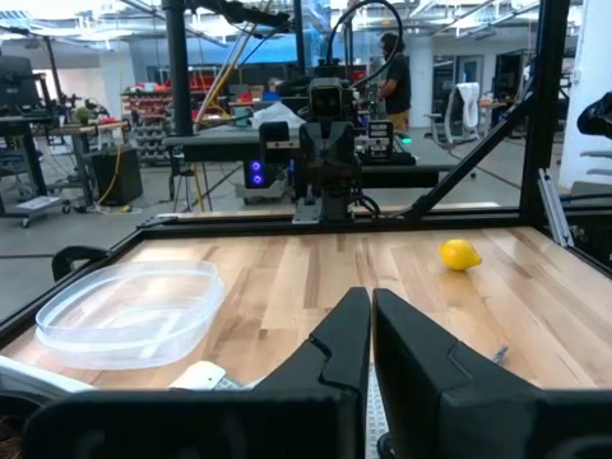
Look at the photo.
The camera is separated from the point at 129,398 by 36 mm.
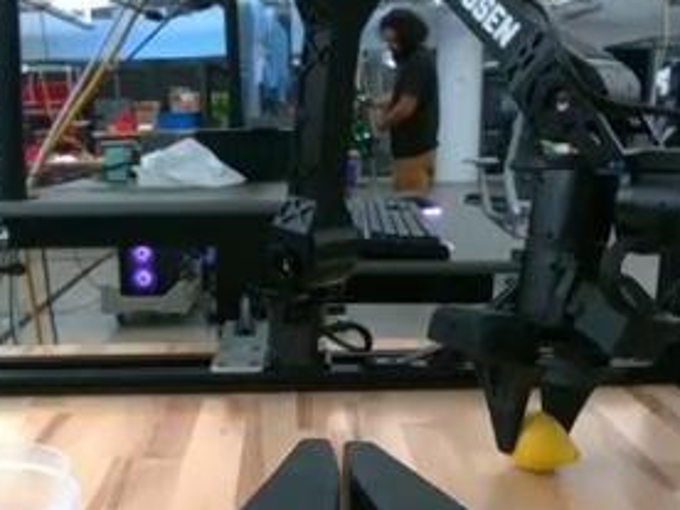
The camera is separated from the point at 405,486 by 87 mm.
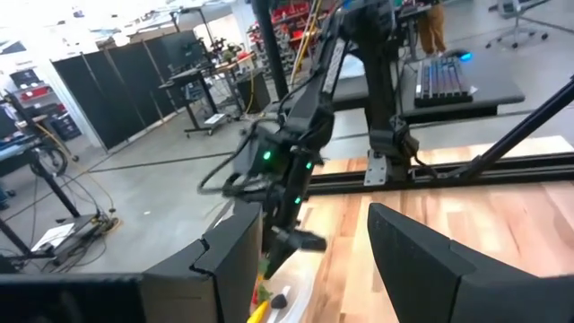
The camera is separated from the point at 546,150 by 632 mm.
